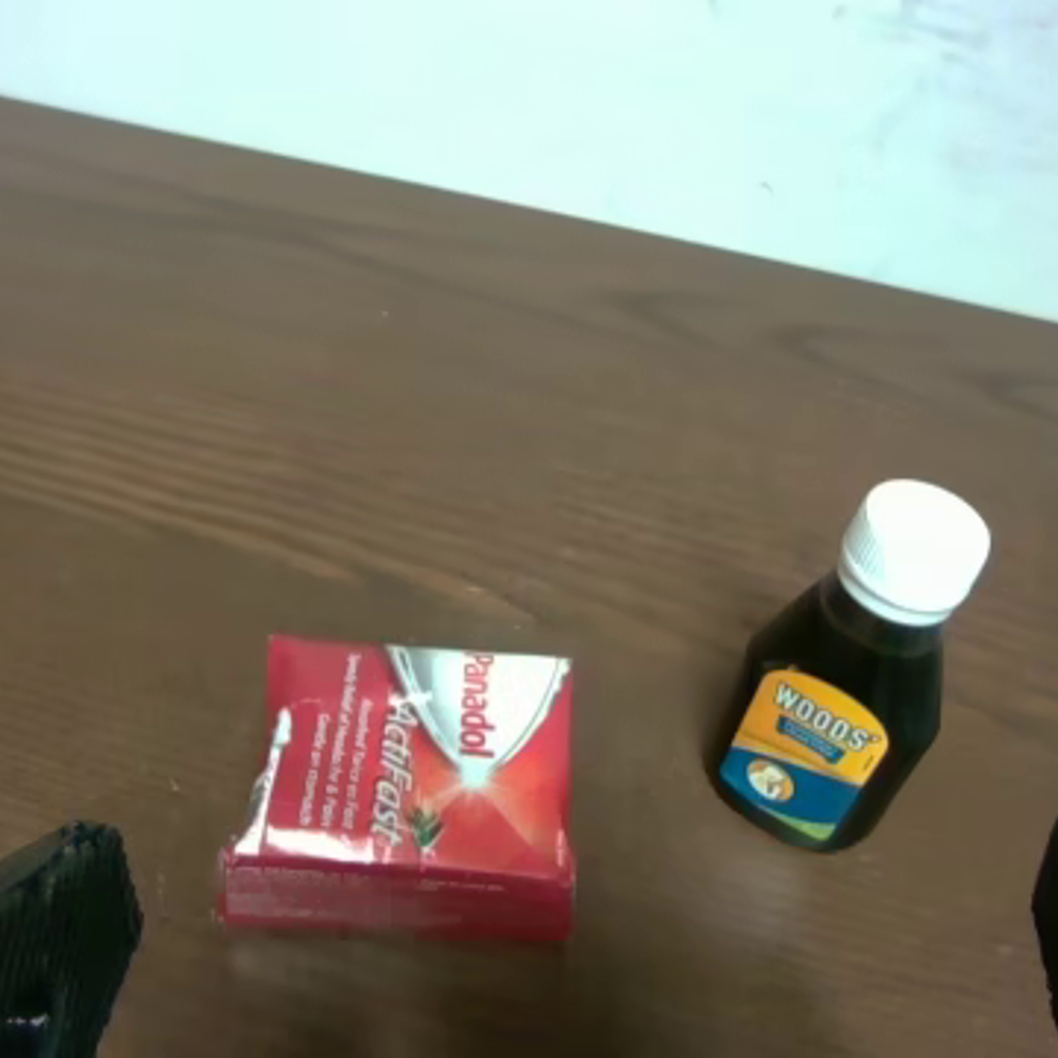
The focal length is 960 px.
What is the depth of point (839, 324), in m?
0.54
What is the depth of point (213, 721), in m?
0.28
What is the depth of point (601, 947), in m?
0.25
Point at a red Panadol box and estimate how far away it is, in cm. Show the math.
Pixel: (404, 792)
Endpoints: (257, 781), (569, 795)
Size in pixels = √((569 - 257)² + (795 - 781)²) = 312 px
Physical size ≈ 7.7 cm
Distance = focal length × physical size / size in pixels = 960 × 7.7 / 312 = 23.7 cm
